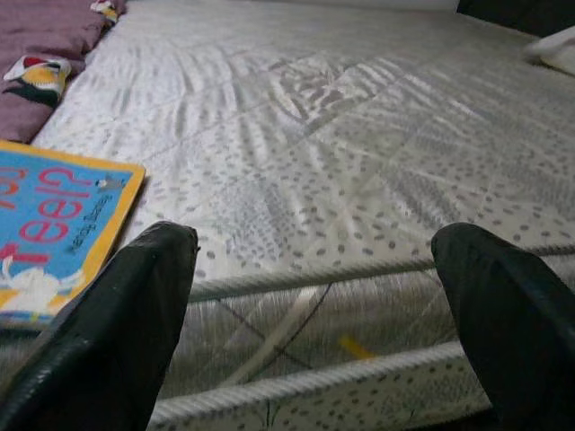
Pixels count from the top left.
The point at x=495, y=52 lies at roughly 92.4 centimetres from the camera.
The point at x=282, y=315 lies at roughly 23.6 centimetres from the camera.
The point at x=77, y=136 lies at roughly 38.3 centimetres from the camera.
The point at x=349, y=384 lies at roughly 26.5 centimetres from the camera.
